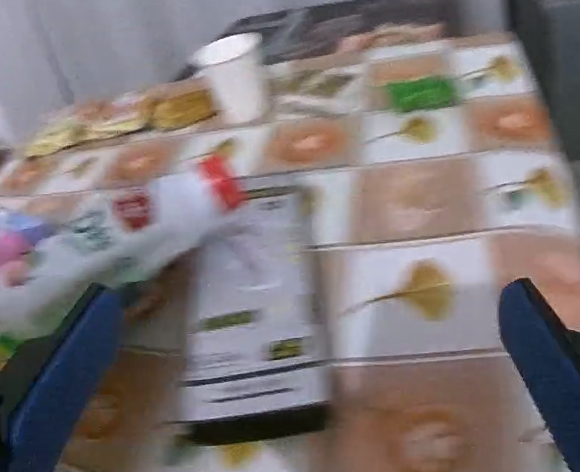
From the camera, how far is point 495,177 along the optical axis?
1.160ft

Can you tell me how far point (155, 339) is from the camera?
320 mm

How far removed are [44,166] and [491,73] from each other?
57.5cm

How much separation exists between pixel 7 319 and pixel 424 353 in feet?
0.887

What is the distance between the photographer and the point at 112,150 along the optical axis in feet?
1.881

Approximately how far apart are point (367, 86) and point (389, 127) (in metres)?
0.088

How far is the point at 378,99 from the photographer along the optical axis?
19.24 inches

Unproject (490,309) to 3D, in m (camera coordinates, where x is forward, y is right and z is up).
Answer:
(0.269, 0.117, -0.046)

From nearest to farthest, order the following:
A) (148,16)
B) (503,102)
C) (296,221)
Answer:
(296,221)
(503,102)
(148,16)

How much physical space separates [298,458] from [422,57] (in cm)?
45.3

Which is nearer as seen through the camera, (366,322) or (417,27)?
(366,322)

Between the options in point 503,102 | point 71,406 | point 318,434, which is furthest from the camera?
point 503,102

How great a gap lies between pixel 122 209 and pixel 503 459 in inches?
10.35

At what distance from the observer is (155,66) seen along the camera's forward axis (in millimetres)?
1342

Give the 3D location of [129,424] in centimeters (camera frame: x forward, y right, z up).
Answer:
(27.3, -9.8, -11.9)

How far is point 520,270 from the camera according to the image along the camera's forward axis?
28.2 cm

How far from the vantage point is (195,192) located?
30.7 cm

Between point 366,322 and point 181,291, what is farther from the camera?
point 181,291

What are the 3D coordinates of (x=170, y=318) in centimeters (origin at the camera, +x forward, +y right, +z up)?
(33.2, -8.4, -5.9)

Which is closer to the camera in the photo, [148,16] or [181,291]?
[181,291]

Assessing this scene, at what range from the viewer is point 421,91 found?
45.8 cm

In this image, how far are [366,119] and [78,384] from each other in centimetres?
42.5

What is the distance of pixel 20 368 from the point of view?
0.079 m
